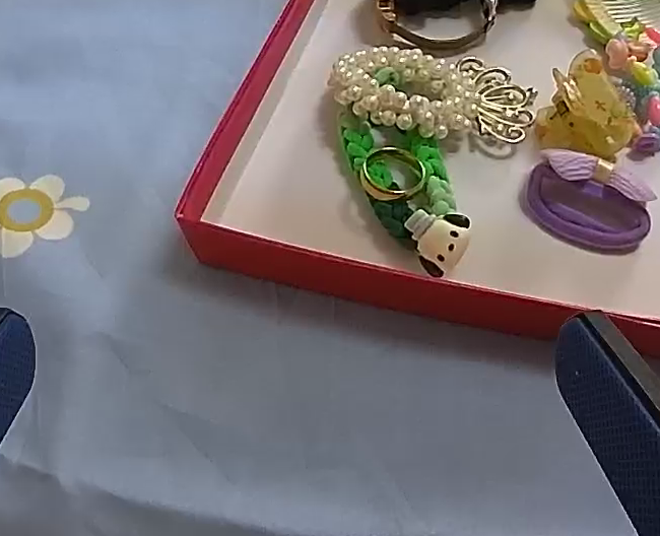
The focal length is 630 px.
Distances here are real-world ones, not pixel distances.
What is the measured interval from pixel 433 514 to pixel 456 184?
0.123 metres

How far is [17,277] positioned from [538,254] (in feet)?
0.643

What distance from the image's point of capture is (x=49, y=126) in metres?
0.266

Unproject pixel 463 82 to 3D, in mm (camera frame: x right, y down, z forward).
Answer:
(55, -74, 245)

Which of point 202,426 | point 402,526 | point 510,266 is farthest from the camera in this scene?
point 510,266

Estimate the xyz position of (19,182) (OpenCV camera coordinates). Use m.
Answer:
(-0.134, -0.033, 0.247)

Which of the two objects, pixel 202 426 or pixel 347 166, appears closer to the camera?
pixel 202 426

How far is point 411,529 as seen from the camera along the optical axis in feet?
0.573

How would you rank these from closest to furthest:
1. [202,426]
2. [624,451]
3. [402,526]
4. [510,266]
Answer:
1. [624,451]
2. [402,526]
3. [202,426]
4. [510,266]

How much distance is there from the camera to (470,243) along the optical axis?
0.224 metres

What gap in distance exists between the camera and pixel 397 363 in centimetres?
20.2

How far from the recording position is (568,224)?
8.59 inches

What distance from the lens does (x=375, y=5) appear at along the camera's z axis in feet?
0.961

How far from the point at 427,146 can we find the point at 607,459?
0.158 meters

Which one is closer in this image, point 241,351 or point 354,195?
point 241,351

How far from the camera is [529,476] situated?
0.591 ft

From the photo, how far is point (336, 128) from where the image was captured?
0.255 metres

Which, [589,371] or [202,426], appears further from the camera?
[202,426]

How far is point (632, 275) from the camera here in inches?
8.34

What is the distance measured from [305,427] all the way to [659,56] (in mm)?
216

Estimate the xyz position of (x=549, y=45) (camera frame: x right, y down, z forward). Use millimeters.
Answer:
(106, -102, 272)

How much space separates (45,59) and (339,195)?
180 mm

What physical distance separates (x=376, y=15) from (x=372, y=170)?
105 millimetres
